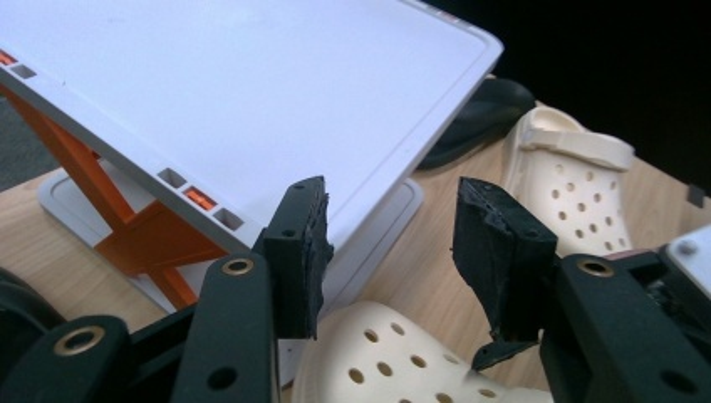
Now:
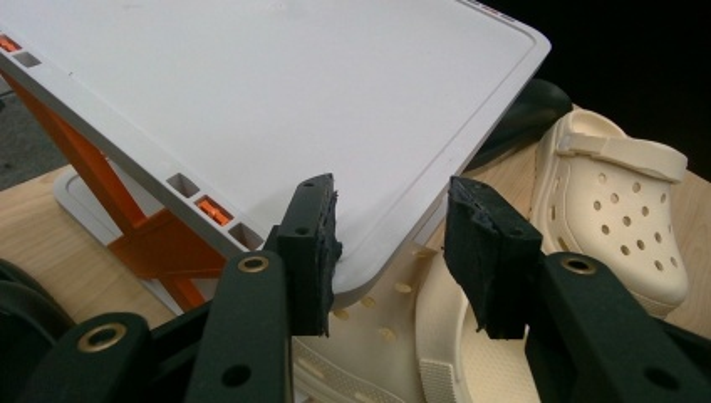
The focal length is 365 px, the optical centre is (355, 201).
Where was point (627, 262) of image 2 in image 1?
[582, 245]
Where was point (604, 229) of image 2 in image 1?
[561, 215]
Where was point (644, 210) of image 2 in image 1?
[596, 197]
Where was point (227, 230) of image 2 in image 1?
[211, 214]
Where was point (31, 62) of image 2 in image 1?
[27, 74]
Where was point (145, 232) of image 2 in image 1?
[134, 226]
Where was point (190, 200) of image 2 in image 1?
[179, 190]
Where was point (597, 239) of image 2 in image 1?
[555, 224]
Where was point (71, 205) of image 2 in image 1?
[56, 210]
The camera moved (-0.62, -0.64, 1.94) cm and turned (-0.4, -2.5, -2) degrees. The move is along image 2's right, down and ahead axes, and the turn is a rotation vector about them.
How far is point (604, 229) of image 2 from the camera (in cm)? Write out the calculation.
Same point in image 1: (561, 215)
Lens distortion: small
Corrected for the turn = (561, 215) rotated by (0.4, 2.5, 2) degrees = (582, 220)
Shift in x = 582 - 604 = -22 px
Pixels from centre = 582 - 355 = 227 px
Depth = (focal length * move right - pixels from centre * move ahead) / shift = (365 * (-0.62) - 227 * 1.94) / (-22) = (-226.3 - 440.38) / (-22) = -666.68 / (-22) = 30.3 cm
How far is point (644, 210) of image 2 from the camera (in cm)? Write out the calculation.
Same point in image 1: (596, 197)
Lens distortion: small
Corrected for the turn = (596, 197) rotated by (0.4, 2.5, 2) degrees = (620, 203)
Shift in x = 620 - 644 = -24 px
Pixels from centre = 620 - 355 = 265 px
Depth = (focal length * move right - pixels from centre * move ahead) / shift = (365 * (-0.62) - 265 * 1.94) / (-24) = (-226.3 - 514.1) / (-24) = -740.4 / (-24) = 30.8 cm
